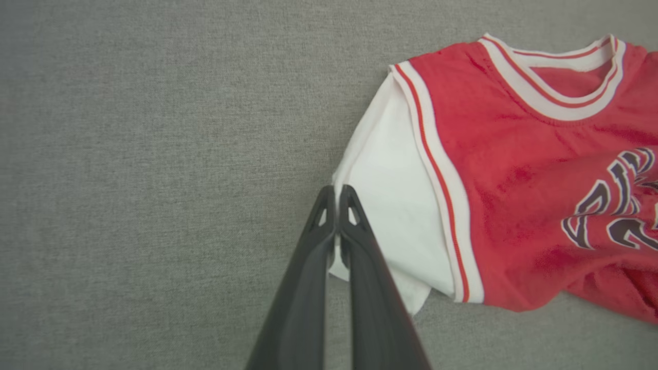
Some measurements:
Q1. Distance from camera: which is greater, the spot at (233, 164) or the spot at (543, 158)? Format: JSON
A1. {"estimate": "spot at (543, 158)"}

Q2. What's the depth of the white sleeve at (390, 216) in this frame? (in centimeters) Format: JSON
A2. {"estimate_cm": 15.6}

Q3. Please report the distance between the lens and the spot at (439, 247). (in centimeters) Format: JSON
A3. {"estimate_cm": 15.7}

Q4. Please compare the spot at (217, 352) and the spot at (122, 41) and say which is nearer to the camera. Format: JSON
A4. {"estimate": "spot at (217, 352)"}

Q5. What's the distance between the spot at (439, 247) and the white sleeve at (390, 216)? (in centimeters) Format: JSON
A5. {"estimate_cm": 3.7}

